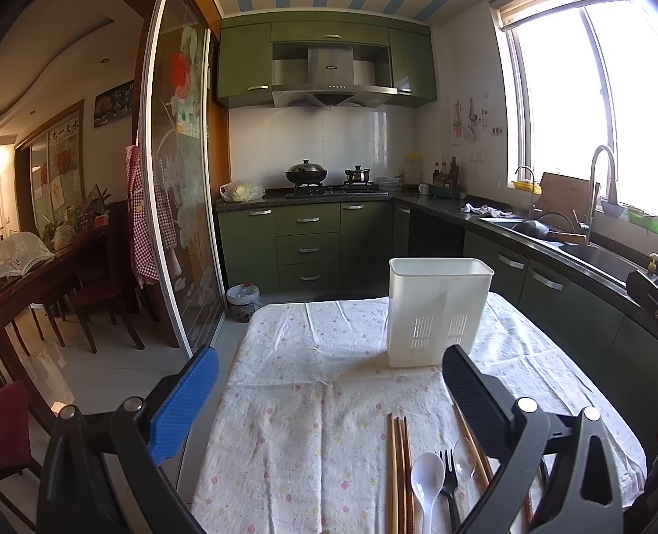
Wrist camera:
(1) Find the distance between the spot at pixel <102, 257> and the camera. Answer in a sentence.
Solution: The z-distance from the camera to the spot at pixel <102, 257> is 148.8 cm.
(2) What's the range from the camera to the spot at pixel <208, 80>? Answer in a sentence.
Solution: Seen from the camera, the spot at pixel <208, 80> lies at a depth of 143.7 cm.
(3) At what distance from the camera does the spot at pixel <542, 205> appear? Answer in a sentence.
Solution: The camera is separated from the spot at pixel <542, 205> by 104.5 cm.
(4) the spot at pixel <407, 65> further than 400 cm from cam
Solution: no
